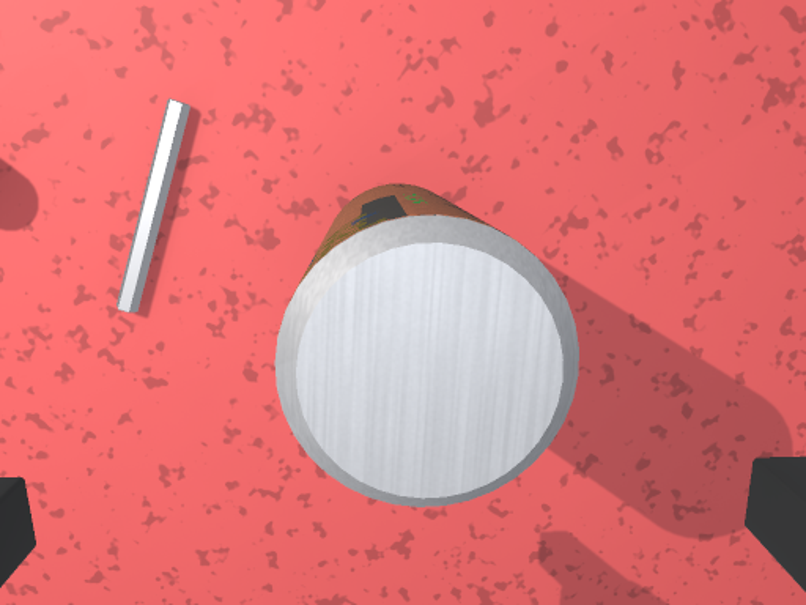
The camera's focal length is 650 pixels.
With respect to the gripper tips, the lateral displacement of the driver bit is 8.1 cm left.
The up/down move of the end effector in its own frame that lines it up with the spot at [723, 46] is 8.2 cm up.
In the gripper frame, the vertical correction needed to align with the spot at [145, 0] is 9.5 cm up.
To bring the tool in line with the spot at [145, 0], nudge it left.
